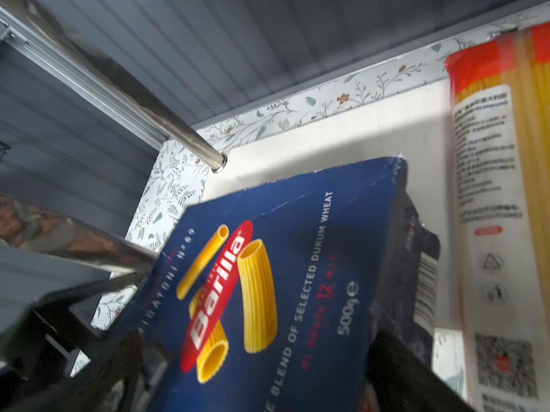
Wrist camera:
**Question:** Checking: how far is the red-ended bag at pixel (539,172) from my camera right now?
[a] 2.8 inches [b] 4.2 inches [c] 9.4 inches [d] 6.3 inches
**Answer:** d

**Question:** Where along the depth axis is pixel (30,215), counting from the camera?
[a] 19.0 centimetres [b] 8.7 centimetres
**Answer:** a

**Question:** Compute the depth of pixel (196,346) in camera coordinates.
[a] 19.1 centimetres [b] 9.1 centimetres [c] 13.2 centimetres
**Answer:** c

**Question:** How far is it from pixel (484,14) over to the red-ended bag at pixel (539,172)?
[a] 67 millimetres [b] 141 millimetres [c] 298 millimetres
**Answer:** c

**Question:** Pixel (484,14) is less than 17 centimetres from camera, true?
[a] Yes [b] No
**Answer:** b

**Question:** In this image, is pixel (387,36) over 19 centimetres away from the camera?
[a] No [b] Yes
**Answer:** b

